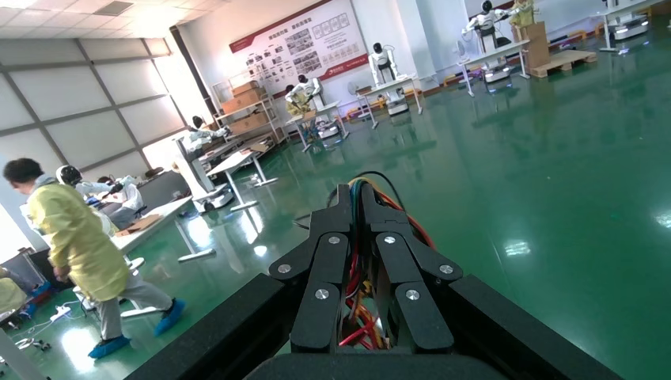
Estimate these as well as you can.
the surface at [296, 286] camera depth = 105 millimetres
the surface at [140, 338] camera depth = 2911 millimetres
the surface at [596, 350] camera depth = 1485 millimetres
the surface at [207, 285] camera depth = 3363 millimetres
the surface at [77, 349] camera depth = 3094 millimetres
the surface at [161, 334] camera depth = 2865 millimetres
